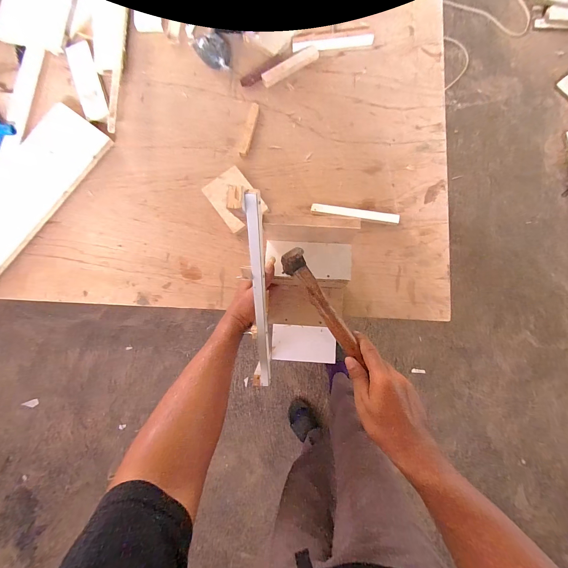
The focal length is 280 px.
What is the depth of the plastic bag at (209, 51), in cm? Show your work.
Edge pixels: (193, 48), (230, 48)
Real size ≈ 8.6 cm
Size in pixels = 230 − 193 = 37 px
Distance from the camera = focal length × real size / size in pixels = 280 × 8.6 / 37 = 65.1 cm
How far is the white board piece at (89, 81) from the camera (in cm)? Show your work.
Edge pixels: (73, 43), (100, 122)
Real size ≈ 19.6 cm
Size in pixels = √((100 − 73)² + (122 − 43)²) = 83 px
Distance from the camera = focal length × real size / size in pixels = 280 × 19.6 / 83 = 66.1 cm
